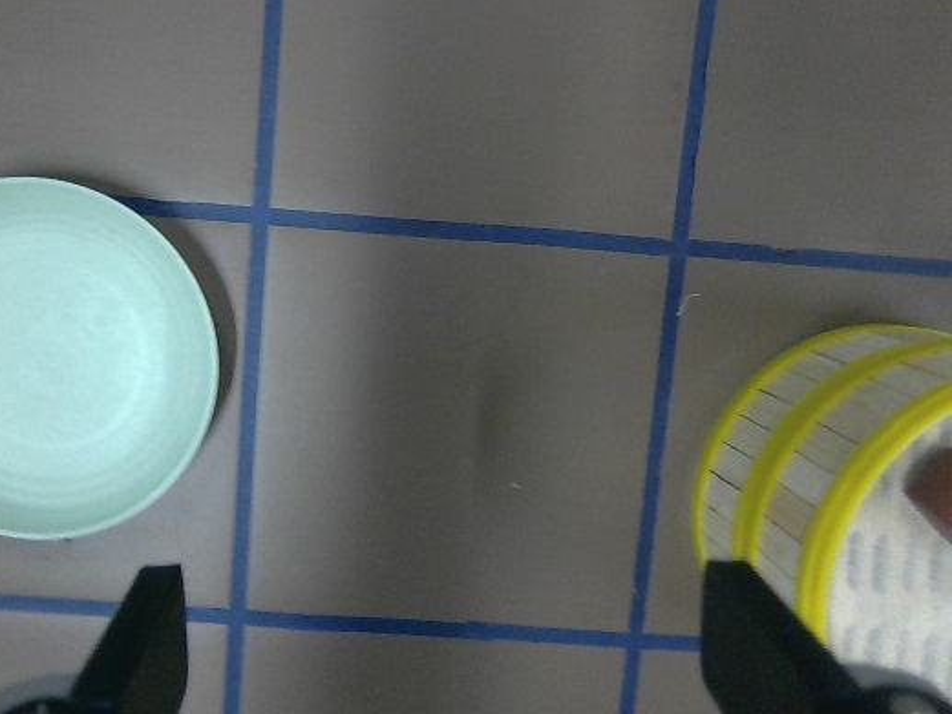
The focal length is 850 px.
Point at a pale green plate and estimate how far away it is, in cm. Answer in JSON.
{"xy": [31, 340], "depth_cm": 48.5}
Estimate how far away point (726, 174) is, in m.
0.489
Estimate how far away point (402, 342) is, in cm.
49.4
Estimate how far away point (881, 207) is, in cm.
49.3
